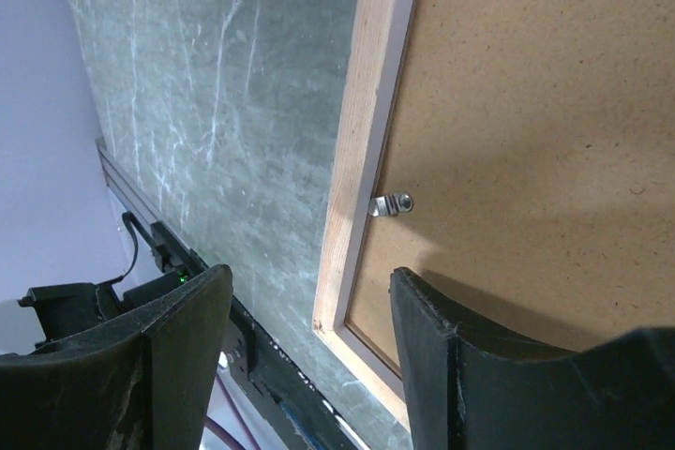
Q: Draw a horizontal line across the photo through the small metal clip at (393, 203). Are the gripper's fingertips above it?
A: No
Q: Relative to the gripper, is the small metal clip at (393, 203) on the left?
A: No
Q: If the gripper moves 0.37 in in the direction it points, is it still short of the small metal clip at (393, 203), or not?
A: Yes
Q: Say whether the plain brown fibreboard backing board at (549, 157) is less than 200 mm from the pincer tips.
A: Yes
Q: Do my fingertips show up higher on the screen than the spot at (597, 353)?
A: Yes
